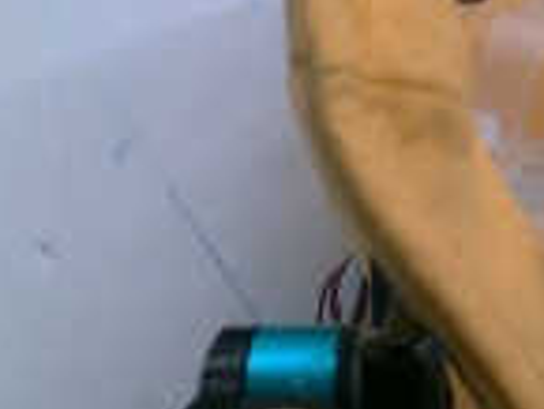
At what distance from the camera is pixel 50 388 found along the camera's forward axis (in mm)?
192

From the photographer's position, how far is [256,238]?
213 millimetres

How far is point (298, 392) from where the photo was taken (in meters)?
0.083

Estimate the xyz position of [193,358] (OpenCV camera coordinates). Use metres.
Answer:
(-0.017, 0.036, 0.194)

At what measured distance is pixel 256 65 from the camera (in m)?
0.248

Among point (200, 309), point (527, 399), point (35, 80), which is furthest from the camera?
point (35, 80)

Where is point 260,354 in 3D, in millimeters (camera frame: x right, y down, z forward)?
(-1, 16, 85)

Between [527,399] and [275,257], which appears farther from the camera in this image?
[275,257]

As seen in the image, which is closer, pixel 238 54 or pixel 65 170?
pixel 65 170

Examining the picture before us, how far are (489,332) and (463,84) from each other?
3.5cm

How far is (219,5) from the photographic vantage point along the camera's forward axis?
0.264 metres

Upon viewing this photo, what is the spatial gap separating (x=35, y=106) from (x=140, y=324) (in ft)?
0.247

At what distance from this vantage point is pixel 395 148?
0.304 ft

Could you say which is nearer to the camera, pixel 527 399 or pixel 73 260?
pixel 527 399

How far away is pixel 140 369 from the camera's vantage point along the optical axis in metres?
0.194

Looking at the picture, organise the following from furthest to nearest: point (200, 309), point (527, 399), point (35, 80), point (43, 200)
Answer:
point (35, 80) > point (43, 200) > point (200, 309) > point (527, 399)

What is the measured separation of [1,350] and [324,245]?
78mm

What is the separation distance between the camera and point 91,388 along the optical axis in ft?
0.628

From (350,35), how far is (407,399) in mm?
42

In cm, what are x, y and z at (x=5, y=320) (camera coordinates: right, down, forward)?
(-6.0, 2.7, 20.3)

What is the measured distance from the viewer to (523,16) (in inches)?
7.74

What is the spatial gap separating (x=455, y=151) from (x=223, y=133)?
0.139 meters
